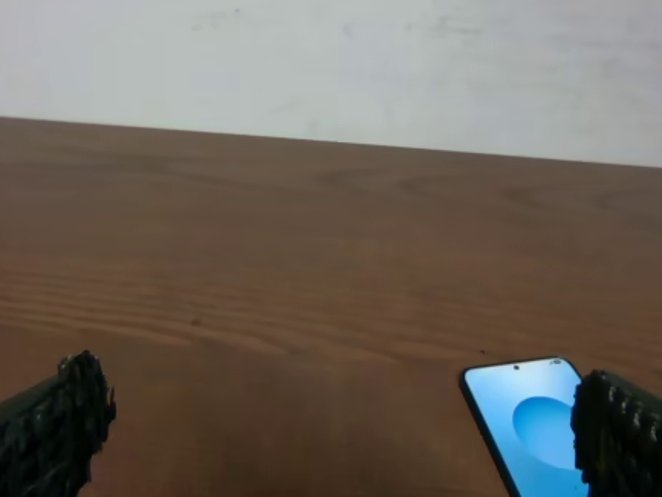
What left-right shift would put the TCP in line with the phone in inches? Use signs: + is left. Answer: -4.2
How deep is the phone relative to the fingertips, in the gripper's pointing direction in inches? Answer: 5.9
